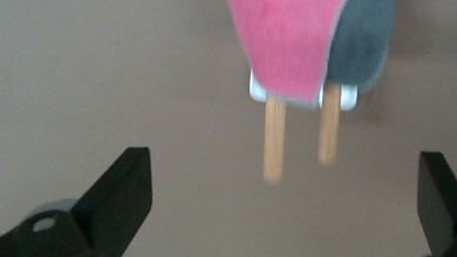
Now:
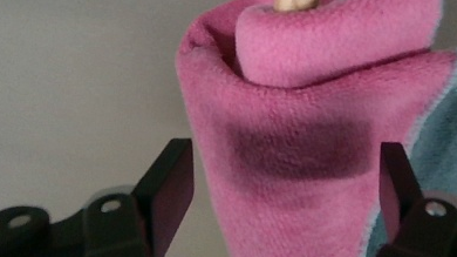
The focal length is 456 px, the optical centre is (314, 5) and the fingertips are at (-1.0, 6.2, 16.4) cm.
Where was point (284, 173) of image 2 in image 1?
out of view
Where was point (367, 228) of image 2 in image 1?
[328, 39]
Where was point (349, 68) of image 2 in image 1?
out of view
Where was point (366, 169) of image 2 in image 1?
out of view
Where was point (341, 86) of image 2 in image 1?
out of view
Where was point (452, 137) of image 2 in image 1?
out of view
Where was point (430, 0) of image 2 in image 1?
out of view
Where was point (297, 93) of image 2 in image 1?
out of view
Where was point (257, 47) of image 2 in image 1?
out of view
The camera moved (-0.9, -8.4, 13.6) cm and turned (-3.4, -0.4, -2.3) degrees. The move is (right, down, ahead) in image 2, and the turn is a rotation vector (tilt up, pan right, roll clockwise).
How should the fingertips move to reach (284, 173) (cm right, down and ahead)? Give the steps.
In image 1: out of view, so can't triangulate
Depth ~ 15.5 cm
Right of the camera = (x - centre x) * depth / focal length = (284 - 314) * 15.5 / 456 = -1.0 cm
Down from the camera = (y - centre y) * depth / focal length = (173 - 5) * 15.5 / 456 = 5.7 cm
From the fingertips = (right, down, depth) - fingertips = (-1.0, 5.7, 15.5) - (-1.0, 6.2, 16.4) = (0.0, -0.5, -0.9) cm
Would closing now pinch that exact spot? yes
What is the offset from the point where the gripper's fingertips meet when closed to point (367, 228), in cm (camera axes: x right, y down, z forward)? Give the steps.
In image 1: (328, 39)
Lens distortion: small
With the camera's turn undone = (328, 39) rotated by (3.4, 0.4, 2.3) degrees = (330, 12)
Disparity in y = 12 - 228 = -216 px
Pixels from centre = 12 - 5 = 7 px
Depth = (focal length * move down - pixels from centre * move ahead) / disparity = (456 * (-8.4) - 7 * 13.6) / (-216) = (-3830.4 - 95.2) / (-216) = -3925.6 / (-216) = 18.2 cm
Right of the camera = (x - centre x) * depth / focal length = (367 - 314) * 18.2 / 456 = 2.1 cm
Down from the camera = (y - centre y) * depth / focal length = (228 - 5) * 18.2 / 456 = 8.9 cm
From the fingertips = (right, down, depth) - fingertips = (2.1, 8.9, 18.2) - (-1.0, 6.2, 16.4) = (3.1, 2.7, 1.8) cm
Would closing now pinch that exact spot? no
